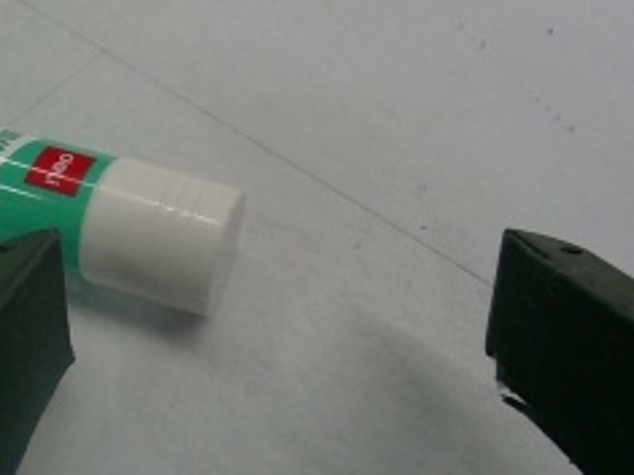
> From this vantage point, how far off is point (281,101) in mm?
Maybe 156 mm.
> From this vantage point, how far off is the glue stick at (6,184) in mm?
Maybe 102 mm.
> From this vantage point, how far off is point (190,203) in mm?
Maybe 108 mm.
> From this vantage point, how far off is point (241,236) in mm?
Maybe 133 mm.
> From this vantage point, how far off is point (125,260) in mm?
Maybe 105 mm.
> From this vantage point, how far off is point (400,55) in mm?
Maybe 172 mm.
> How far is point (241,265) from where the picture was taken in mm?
It's 130 mm away.
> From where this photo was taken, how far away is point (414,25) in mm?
Depth: 180 mm.
